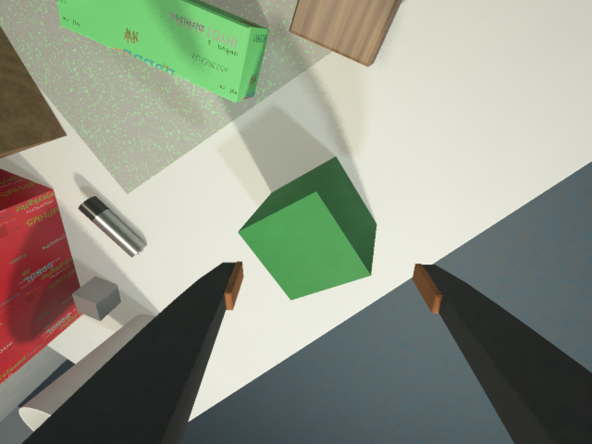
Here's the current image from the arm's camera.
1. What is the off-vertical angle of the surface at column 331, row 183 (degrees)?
0 deg
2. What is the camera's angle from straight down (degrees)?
35 deg
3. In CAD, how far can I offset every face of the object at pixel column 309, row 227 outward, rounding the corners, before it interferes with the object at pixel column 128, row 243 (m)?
0.12 m
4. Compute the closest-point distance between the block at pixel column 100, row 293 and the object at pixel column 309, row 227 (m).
0.19 m
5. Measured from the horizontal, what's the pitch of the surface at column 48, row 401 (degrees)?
82 deg
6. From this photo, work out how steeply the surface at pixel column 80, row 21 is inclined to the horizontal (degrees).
0 deg
